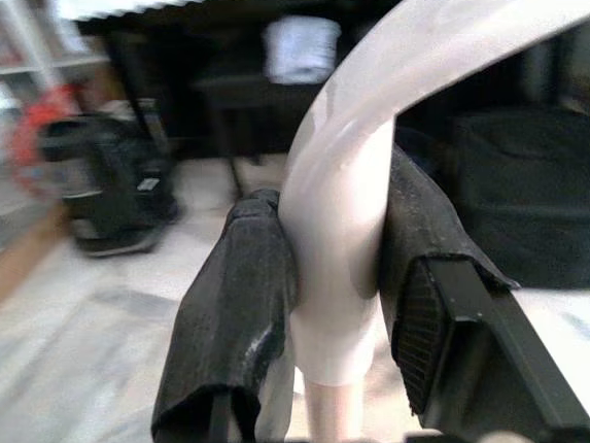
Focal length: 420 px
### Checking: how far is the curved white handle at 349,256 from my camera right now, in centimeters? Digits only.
7.6

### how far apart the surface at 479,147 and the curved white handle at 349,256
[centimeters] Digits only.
106.2

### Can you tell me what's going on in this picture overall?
Two dark gripper fingers are holding a glossy white object with a long curved part that sweeps up toward the upper right. Behind it is a blurry indoor space with a pale floor, dark furniture and a dark container on the left.

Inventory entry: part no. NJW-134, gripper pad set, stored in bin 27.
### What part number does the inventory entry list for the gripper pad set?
NJW-134

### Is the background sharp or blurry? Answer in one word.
Blurry

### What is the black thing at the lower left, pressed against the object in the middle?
A gripper finger

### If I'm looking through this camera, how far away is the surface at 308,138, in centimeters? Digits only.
6.8

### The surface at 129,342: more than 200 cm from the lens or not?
No

